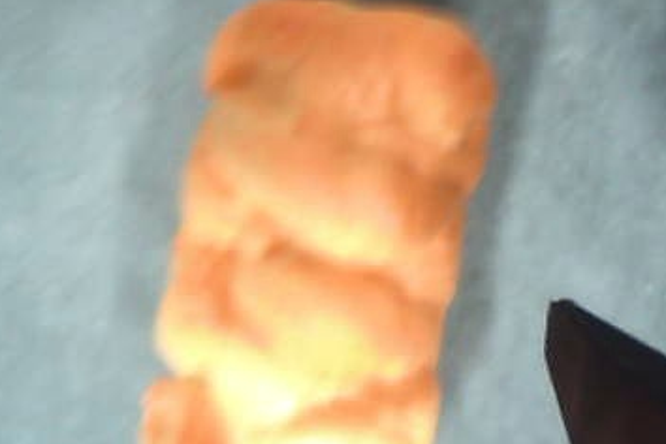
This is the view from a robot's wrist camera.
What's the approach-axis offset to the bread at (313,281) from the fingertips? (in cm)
3.1 cm.
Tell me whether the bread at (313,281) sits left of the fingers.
No.
